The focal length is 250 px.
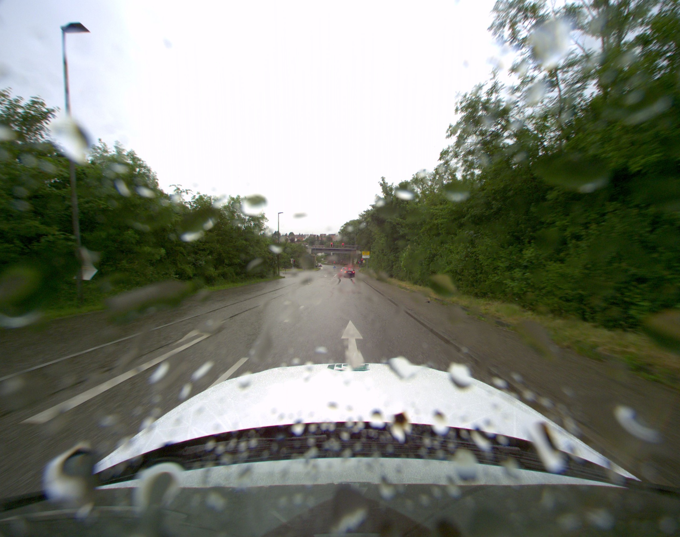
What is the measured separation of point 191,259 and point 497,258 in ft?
57.9

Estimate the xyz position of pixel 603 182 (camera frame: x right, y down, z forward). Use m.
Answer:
(7.60, -2.44, 7.49)

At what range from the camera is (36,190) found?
8745 millimetres

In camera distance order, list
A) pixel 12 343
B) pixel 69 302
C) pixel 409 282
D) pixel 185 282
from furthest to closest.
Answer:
pixel 409 282
pixel 185 282
pixel 69 302
pixel 12 343

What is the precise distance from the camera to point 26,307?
9098 mm

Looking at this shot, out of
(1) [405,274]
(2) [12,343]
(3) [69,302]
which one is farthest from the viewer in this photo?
(1) [405,274]

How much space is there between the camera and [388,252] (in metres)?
29.4

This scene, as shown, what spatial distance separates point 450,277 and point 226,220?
19.6 metres

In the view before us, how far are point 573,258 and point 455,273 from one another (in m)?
6.71

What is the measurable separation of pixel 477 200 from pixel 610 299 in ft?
20.3

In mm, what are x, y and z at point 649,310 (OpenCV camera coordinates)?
(5389, 749, 4500)

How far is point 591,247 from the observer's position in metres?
5.51

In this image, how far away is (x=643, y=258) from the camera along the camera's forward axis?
4.75 m

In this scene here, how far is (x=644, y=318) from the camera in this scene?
4585mm

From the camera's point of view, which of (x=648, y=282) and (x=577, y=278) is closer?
(x=648, y=282)

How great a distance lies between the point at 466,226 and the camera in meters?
13.7

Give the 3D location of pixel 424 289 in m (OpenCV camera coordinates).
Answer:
(4.92, 1.35, 15.81)

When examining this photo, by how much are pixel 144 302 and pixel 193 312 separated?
4604 millimetres

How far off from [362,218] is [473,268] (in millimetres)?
59997

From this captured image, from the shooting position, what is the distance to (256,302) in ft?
36.8

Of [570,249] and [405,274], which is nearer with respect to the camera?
[570,249]

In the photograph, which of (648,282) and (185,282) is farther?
(185,282)

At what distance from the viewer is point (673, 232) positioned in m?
5.04
